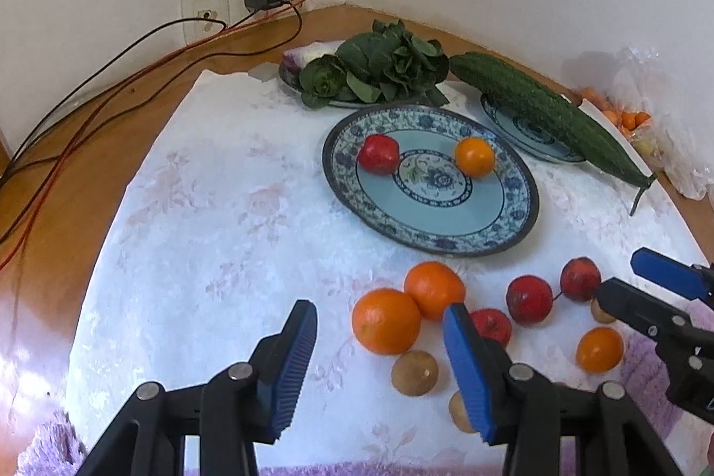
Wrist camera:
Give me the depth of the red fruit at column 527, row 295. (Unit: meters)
0.175 meters
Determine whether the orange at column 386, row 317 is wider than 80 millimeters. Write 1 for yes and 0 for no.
0
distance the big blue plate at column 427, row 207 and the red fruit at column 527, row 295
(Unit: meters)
0.097 meters
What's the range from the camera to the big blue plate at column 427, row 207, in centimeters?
23.6 centimeters
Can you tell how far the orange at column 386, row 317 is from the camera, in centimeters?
14.9 centimeters
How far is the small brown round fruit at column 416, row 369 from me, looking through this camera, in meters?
0.143 meters
